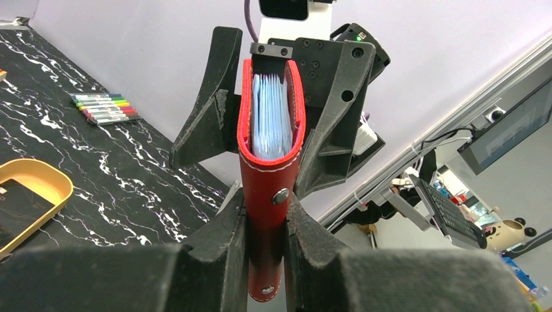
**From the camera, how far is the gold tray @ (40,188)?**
18.9 in.

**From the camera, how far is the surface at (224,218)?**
3.9 in.

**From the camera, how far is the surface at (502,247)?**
92.0 in.

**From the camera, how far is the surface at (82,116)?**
26.4 in.

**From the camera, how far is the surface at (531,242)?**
90.2 in.

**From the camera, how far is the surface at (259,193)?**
3.6 in.

